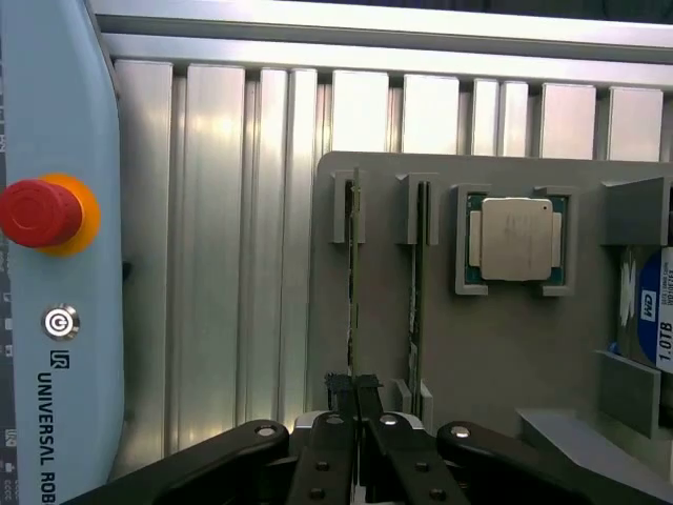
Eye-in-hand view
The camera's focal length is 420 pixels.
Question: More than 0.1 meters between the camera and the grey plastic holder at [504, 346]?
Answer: Yes.

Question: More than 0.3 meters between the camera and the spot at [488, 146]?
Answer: No.

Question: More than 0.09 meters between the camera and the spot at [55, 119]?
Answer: Yes.

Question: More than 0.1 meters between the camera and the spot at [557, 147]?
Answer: Yes.

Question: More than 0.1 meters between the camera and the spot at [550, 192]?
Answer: Yes.

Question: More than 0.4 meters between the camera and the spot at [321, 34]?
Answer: No.

